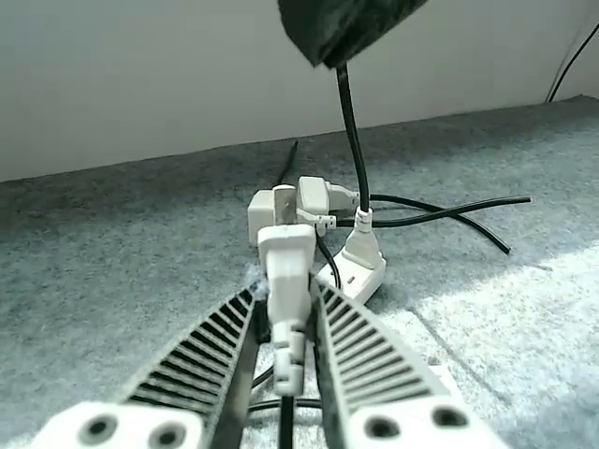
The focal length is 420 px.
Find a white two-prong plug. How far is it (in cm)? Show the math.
Pixel: (287, 267)
Endpoints: (286, 186), (286, 395)
Size in the image = 395 - 186 = 209 px
Real size ≈ 6.1 cm
Depth = focal length · real size / size in the image = 420 · 6.1 / 209 = 12.3 cm
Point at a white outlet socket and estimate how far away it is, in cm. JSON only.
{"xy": [356, 267], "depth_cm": 26.1}
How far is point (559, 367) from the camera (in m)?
0.228
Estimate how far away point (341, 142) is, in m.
0.465
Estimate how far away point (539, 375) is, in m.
0.223
